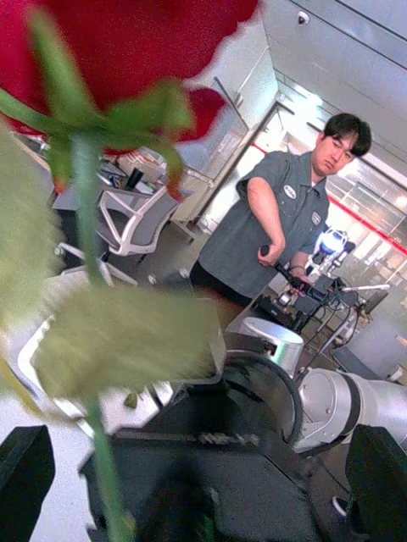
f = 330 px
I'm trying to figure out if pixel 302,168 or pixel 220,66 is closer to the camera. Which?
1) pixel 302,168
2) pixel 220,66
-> 1)
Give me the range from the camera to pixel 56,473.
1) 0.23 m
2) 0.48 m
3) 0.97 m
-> 2)
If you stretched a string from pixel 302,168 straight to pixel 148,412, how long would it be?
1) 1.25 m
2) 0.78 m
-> 1)
